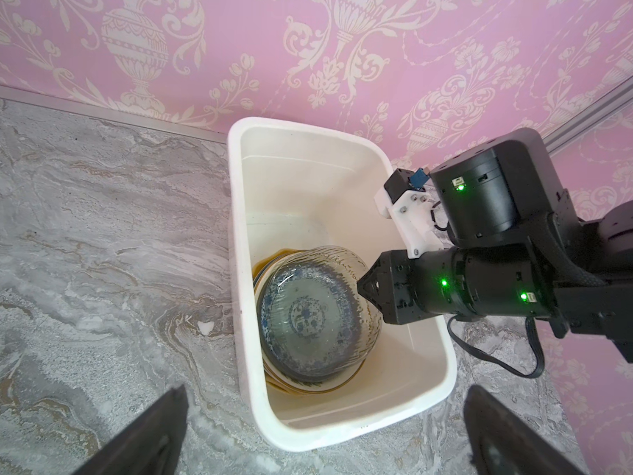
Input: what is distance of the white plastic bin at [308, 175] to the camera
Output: 44.7 centimetres
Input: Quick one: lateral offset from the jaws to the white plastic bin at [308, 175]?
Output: 2.2 centimetres left
